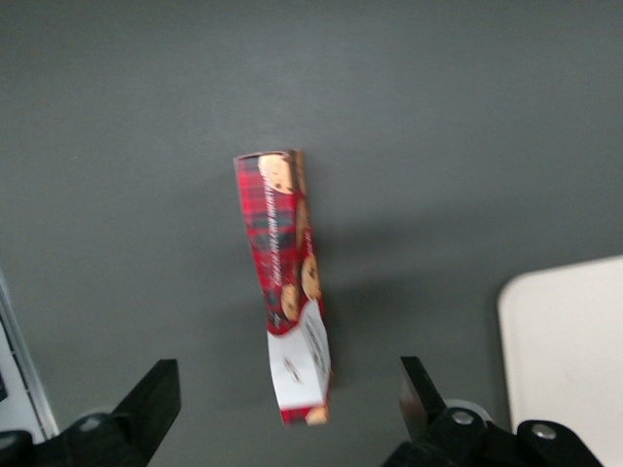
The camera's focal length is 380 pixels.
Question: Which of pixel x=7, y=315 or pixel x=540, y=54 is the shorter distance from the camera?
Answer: Pretty sure it's pixel x=540, y=54.

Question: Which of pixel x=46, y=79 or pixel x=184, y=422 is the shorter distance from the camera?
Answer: Pretty sure it's pixel x=46, y=79.

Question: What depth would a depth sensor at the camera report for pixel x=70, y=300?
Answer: Its depth is about 41.4cm.

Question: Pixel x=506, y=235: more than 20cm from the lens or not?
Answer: yes

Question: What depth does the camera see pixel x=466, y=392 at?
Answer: I'd say 42.7cm.

